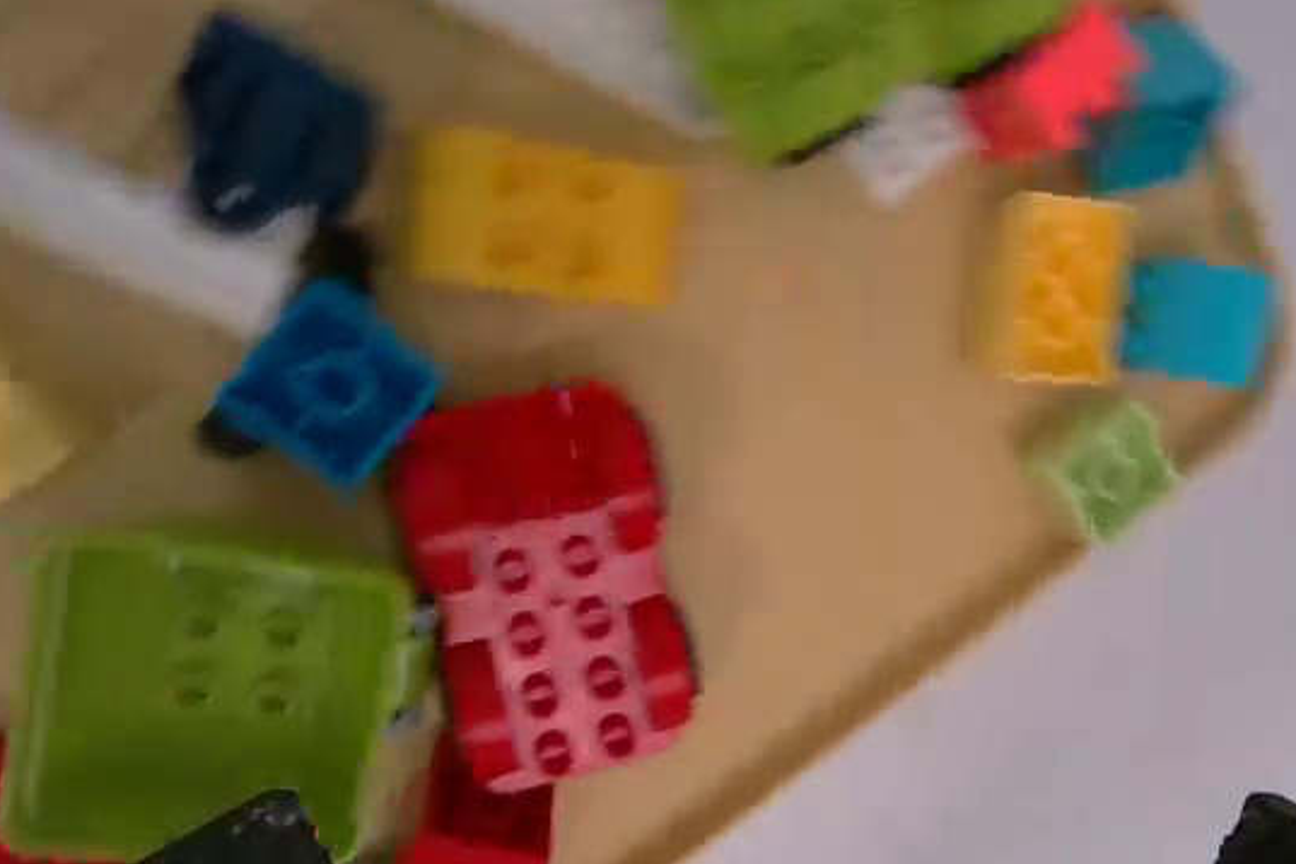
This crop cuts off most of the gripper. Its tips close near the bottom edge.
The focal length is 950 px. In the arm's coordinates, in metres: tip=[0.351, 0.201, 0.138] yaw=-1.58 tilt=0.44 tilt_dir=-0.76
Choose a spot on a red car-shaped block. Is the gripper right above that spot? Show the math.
Red car-shaped block: at (556, 582)
Spot straight below the gripper: (591, 578)
Error right in the picture ~ -0.008 m
Error up in the picture ~ 0.000 m
Picture right, in the arm's axes = (cos(yaw), sin(yaw)) = (cos(-1.58), sin(-1.58)) = (-0.009, -1.000)
Picture up, in the arm's axes = (-sin(yaw), cos(yaw)) = (1.000, -0.009)
Move = error right * picture right + error up * picture up = -0.008 * (-0.009, -1.000) + 0.000 * (1.000, -0.009) = (0.000, 0.008) m
Target = tip + move = (0.351, 0.201) + (0.000, 0.008) = (0.351, 0.209) m
Length of the move = sqrt(0.000**2 + 0.008**2) = 0.008 m
Lined up (within 0.02 m)? 0.008 < 0.02, so yes
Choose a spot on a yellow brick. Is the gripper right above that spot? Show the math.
Yellow brick: at (544, 211)
Spot straight below the gripper: (591, 578)
Error right in the picture ~ -0.008 m
Error up in the picture ~ 0.084 m
Picture right, in the arm's axes = (cos(yaw), sin(yaw)) = (cos(-1.58), sin(-1.58)) = (-0.009, -1.000)
Picture up, in the arm's axes = (-sin(yaw), cos(yaw)) = (1.000, -0.009)
Move = error right * picture right + error up * picture up = -0.008 * (-0.009, -1.000) + 0.084 * (1.000, -0.009) = (0.084, 0.007) m
Target = tip + move = (0.351, 0.201) + (0.084, 0.007) = (0.435, 0.208) m
Length of the move = sqrt(0.084**2 + 0.007**2) = 0.084 m
Lined up (within 0.02 m)? 0.084 >= 0.02, so no
